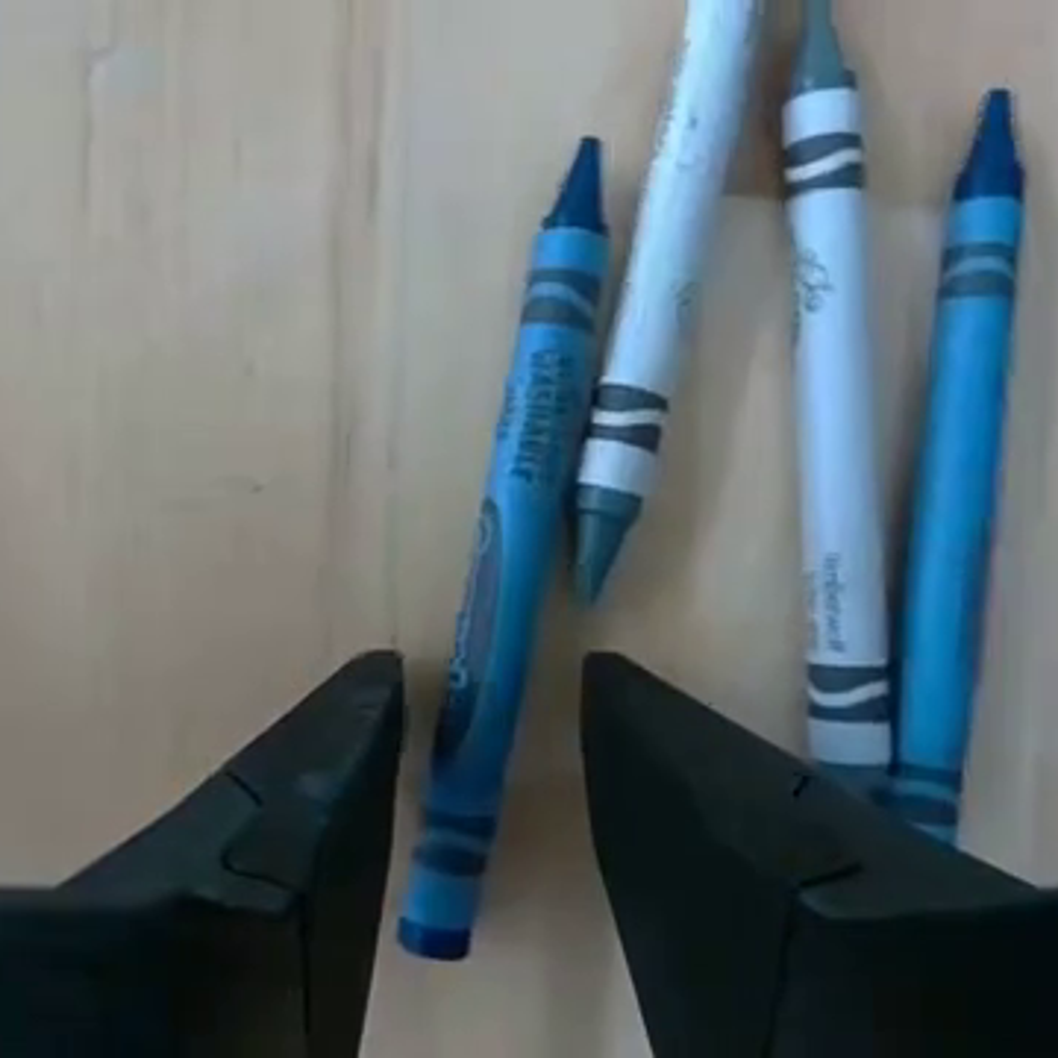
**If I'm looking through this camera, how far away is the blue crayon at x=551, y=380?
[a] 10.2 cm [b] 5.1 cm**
a

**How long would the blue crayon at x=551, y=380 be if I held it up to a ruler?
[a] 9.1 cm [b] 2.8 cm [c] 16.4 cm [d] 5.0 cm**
a

